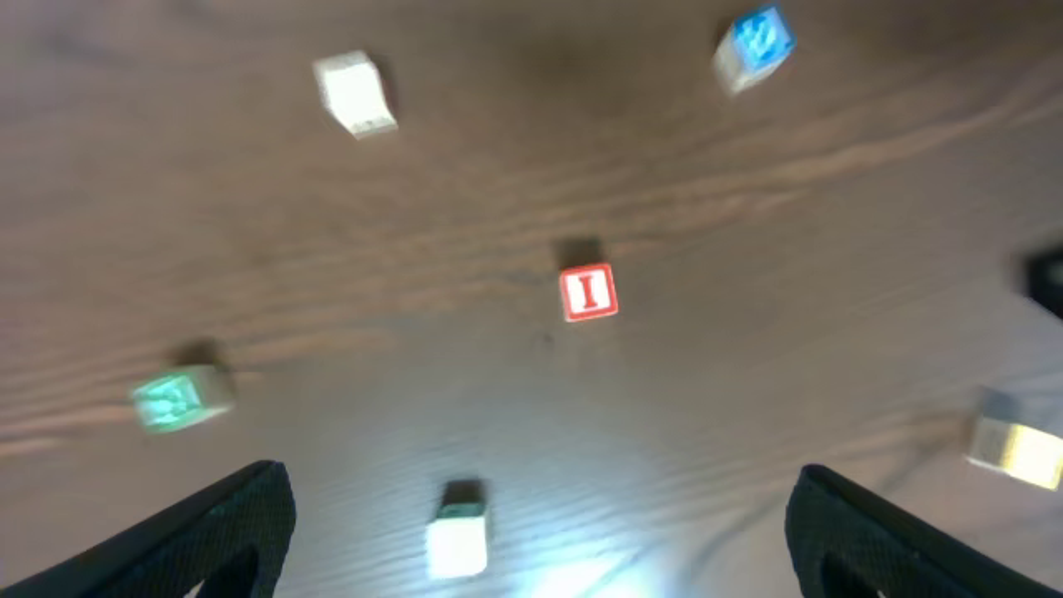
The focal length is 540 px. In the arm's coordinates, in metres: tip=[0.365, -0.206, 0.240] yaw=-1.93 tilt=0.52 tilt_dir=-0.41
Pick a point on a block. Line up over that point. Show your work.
Block: pixel (754, 49)
Spot straight below the gripper: (521, 375)
Offset right in the image ≈ 0.139 m
Offset up in the image ≈ 0.199 m
Image right, in the arm's axes = (cos(yaw), sin(yaw)) = (cos(-1.93), sin(-1.93)) = (-0.352, -0.936)
Image up, in the arm's axes = (-sin(yaw), cos(yaw)) = (0.936, -0.352)
Move = offset right × image right + offset up × image up = 0.139 × (-0.352, -0.936) + 0.199 × (0.936, -0.352) = (0.137, -0.200) m
Goal = tip + move = (0.365, -0.206) + (0.137, -0.200) = (0.502, -0.406) m
Length of the move = √(0.137² + (-0.200)²) = 0.242 m
Lined up to begin with (within 0.02 m)? 0.242 ≥ 0.02, so no
